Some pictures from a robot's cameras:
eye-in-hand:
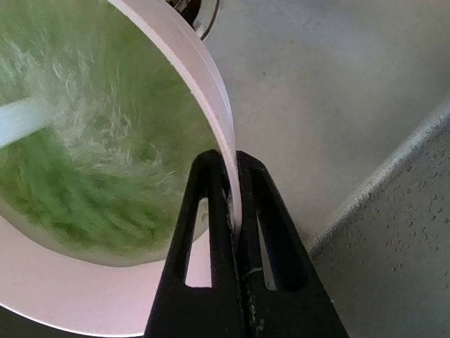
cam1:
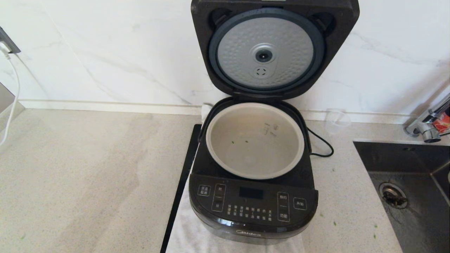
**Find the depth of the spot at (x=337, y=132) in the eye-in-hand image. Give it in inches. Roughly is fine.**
15 inches, roughly.

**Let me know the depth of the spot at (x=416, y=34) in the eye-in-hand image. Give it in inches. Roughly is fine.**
Its depth is about 13 inches.

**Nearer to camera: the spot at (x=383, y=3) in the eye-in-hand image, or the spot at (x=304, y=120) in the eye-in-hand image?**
The closer one is the spot at (x=383, y=3) in the eye-in-hand image.

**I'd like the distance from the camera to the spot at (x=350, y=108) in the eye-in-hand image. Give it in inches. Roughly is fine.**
It's about 15 inches away.

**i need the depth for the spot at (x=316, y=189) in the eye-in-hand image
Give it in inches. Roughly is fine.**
It's 16 inches away.

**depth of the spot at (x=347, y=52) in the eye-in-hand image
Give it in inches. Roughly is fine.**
14 inches.

